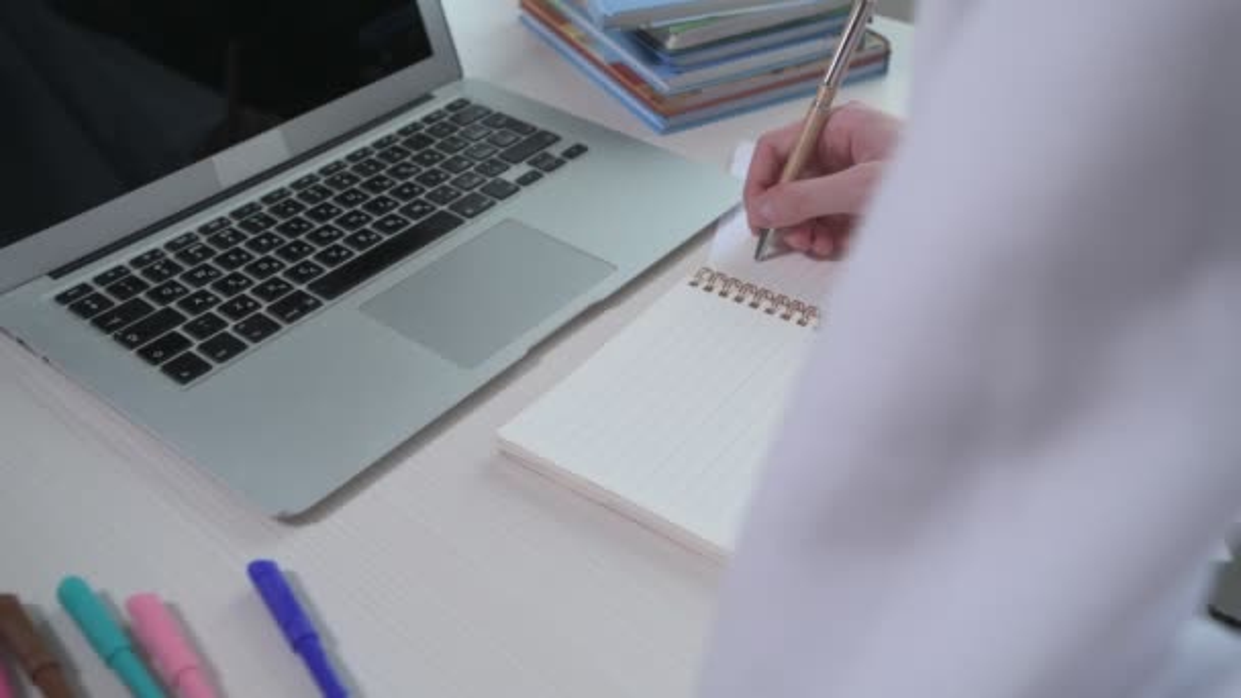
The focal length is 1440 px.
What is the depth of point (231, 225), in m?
0.716
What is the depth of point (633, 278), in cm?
69.9
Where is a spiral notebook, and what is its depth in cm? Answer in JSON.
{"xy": [684, 394], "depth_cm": 62.7}
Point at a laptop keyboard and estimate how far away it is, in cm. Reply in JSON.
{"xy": [313, 239], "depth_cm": 71.1}
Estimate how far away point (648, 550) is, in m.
0.575
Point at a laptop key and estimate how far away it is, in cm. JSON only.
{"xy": [384, 256], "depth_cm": 70.4}
